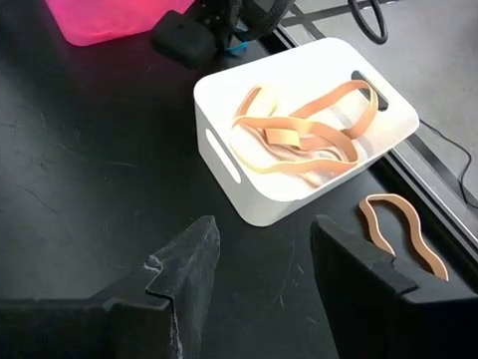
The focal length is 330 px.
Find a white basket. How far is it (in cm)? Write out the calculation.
Location: (307, 70)
Endpoints: (209, 167), (374, 71)
Size in the image = sqrt((374 - 209)^2 + (167 - 71)^2) = 191 px
Actual size ≈ 20.5 cm
Depth = focal length * actual size / size in the image = 330 * 20.5 / 191 = 35.4 cm
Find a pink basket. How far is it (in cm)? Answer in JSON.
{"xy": [95, 21], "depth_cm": 40.2}
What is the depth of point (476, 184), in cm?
154.3
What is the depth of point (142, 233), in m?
0.297
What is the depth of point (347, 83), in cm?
36.3
